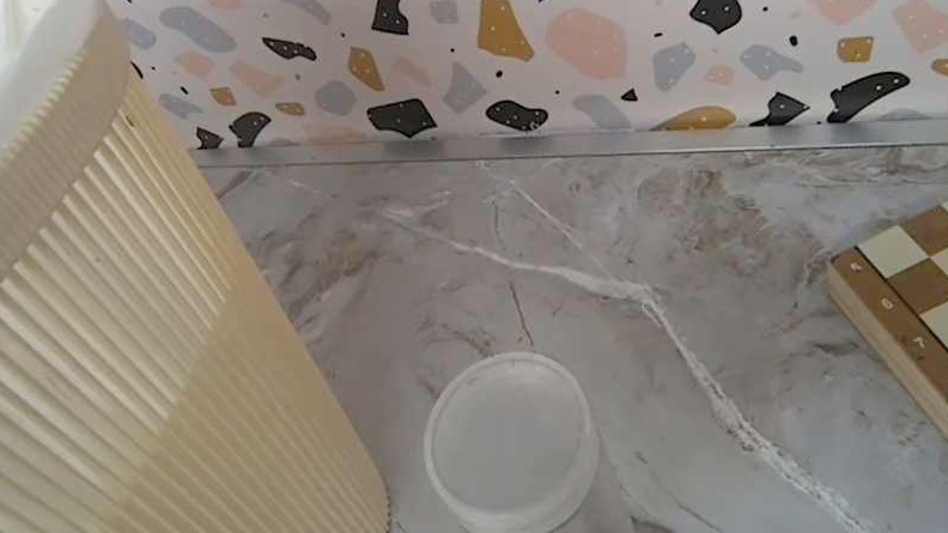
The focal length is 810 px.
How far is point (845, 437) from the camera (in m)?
0.405
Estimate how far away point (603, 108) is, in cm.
60.9
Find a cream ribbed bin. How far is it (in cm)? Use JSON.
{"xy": [111, 468], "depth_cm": 24.7}
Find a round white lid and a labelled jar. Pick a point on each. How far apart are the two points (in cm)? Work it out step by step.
Round white lid: at (510, 423), depth ≈ 25.6 cm
Labelled jar: at (534, 498), depth ≈ 23.8 cm
Offset across the image ≈ 1.8 cm
Depth offset = 25.6 - 23.8 = 1.8 cm
Straight-line distance = √(offset across the image² + depth offset²) = √(1.8² + 1.8²) = 2.5 cm
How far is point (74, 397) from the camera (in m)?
0.232
